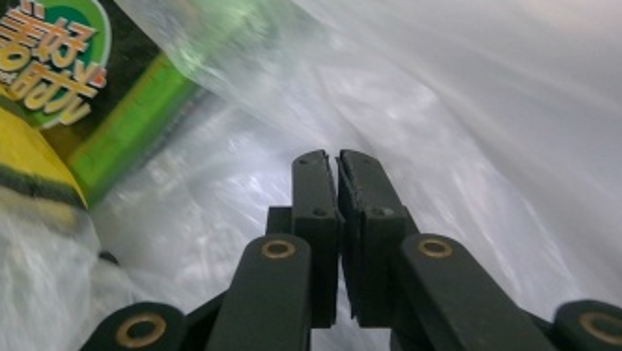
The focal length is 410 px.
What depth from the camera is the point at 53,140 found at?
11.3 centimetres

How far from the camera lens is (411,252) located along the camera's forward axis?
2.76 inches

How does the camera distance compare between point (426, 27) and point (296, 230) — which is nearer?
point (296, 230)

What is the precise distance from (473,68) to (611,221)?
0.169ft

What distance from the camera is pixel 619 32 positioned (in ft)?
0.35

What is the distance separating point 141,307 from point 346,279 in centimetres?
4.3

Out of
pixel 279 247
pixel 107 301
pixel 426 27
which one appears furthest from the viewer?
pixel 426 27

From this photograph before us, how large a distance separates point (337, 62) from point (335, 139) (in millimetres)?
33

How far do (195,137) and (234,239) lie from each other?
31 millimetres

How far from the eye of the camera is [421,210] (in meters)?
0.10

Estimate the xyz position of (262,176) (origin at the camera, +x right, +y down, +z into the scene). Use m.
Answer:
(-0.012, 0.000, 0.101)

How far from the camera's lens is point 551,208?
100 millimetres

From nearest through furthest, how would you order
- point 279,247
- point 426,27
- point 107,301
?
point 279,247 → point 107,301 → point 426,27

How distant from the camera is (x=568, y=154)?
0.330ft

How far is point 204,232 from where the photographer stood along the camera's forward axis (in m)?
0.10

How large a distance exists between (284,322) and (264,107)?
0.214ft

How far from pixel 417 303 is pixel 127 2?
121 mm

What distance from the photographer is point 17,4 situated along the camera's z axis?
0.444 feet

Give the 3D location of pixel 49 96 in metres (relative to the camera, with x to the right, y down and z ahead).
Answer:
(-0.079, -0.024, 0.121)

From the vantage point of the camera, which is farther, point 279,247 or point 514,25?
point 514,25

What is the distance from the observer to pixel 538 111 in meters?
0.11

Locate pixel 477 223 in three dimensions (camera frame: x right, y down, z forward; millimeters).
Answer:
(39, 11, 95)

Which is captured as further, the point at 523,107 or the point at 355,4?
the point at 355,4
